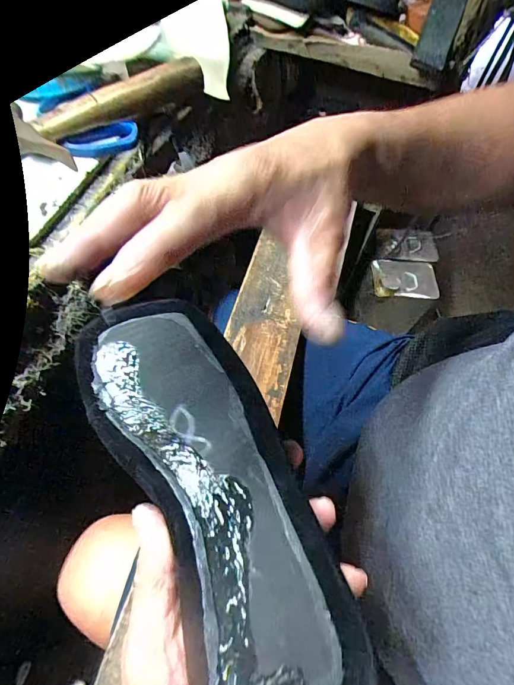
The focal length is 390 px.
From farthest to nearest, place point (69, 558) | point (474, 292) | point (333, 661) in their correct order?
1. point (474, 292)
2. point (69, 558)
3. point (333, 661)

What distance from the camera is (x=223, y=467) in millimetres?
218

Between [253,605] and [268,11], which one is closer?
[253,605]

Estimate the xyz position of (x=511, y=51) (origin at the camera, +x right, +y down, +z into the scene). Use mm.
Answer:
(334, -380, 513)

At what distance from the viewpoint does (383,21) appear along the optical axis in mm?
580

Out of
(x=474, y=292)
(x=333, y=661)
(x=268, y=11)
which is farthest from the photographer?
(x=474, y=292)

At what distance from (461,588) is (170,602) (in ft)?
0.53

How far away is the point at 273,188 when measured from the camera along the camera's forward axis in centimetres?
18.8

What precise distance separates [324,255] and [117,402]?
0.510ft

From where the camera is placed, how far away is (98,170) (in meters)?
0.38

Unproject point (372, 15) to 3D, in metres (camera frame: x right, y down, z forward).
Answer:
(0.169, -0.478, 0.572)

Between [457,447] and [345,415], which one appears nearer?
[457,447]

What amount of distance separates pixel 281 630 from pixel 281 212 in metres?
0.19

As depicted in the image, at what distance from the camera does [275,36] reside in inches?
22.65

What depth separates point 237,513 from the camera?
0.658 ft

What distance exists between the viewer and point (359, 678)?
157mm

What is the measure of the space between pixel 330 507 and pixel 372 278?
78.6 centimetres

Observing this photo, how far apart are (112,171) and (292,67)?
0.40 m

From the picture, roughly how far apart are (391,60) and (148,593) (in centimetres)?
65.5

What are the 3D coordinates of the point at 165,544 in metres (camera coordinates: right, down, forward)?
(-0.047, 0.104, 0.201)

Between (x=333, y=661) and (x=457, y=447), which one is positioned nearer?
(x=333, y=661)

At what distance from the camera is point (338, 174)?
0.671 ft

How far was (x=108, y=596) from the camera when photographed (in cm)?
35.3
